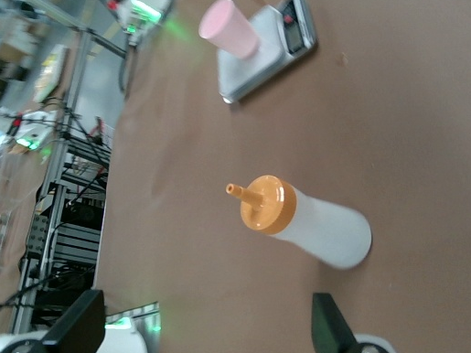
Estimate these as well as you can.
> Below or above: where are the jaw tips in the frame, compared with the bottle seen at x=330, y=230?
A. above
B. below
B
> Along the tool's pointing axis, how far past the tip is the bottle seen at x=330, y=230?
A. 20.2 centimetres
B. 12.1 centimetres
A
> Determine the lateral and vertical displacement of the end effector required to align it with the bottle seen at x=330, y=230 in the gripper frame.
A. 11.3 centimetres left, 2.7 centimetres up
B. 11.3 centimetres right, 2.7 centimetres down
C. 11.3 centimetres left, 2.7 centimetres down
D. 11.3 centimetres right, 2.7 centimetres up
B
